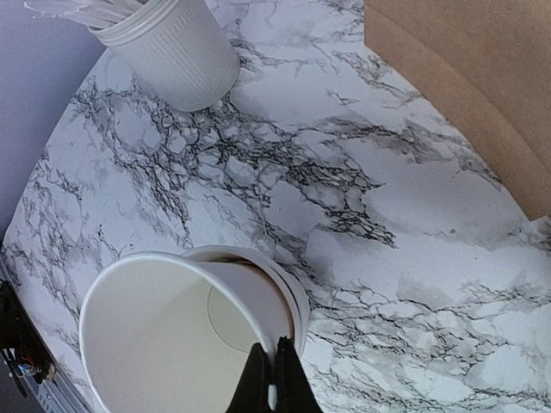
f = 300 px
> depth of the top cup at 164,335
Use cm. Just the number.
14.0
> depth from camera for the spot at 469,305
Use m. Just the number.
0.209
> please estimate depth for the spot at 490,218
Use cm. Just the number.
22.0
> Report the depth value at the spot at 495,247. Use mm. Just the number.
213
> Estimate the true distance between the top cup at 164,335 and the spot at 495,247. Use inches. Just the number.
10.7
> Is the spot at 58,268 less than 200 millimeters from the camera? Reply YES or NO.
NO.
